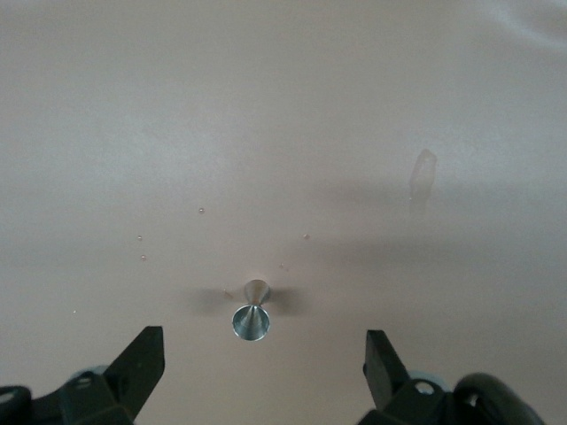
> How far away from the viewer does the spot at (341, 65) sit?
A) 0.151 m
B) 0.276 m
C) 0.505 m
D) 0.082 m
C)
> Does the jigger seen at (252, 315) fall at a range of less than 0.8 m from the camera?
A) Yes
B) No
A)
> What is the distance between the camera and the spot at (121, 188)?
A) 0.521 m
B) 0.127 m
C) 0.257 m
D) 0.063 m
A)
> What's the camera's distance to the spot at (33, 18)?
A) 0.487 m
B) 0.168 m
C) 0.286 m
A)
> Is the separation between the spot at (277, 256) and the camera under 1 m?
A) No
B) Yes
B)
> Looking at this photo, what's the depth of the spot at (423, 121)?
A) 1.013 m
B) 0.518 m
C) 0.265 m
B)
